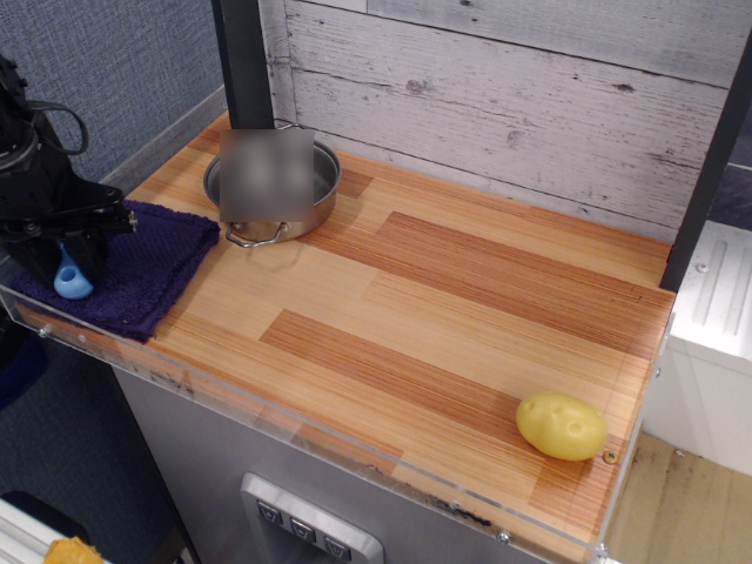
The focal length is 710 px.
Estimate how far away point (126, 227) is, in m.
0.431
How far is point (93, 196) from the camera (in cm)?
41.8
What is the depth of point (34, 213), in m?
0.410
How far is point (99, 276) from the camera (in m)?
0.453
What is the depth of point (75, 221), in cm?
42.4
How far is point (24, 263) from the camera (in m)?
0.439
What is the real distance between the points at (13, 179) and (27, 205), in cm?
2.0
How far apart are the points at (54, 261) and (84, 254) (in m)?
0.042
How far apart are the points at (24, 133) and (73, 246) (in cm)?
7.2
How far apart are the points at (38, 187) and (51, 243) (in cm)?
7.2
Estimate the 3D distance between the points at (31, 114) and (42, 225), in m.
0.068
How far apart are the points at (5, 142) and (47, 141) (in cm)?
3.9
